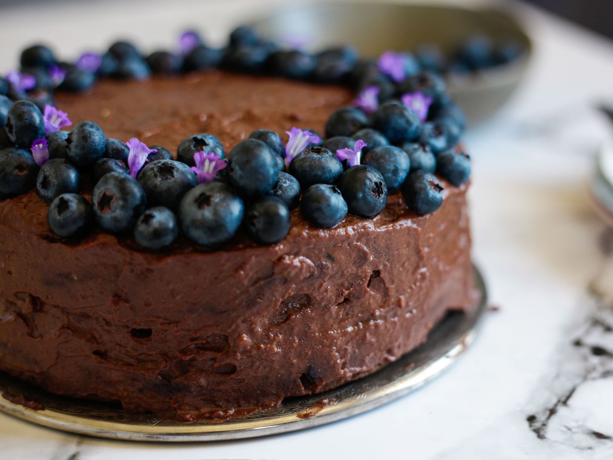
the purple flower at column 137, row 155 width - 0.3 inches
breadth of the small purple blossom at column 298, row 143 - 0.4 inches
breadth of the blueberry at column 211, row 213 - 0.7 inches
measured distance the purple flower at column 137, row 155 to the blueberry at column 211, row 213 - 1.3 inches
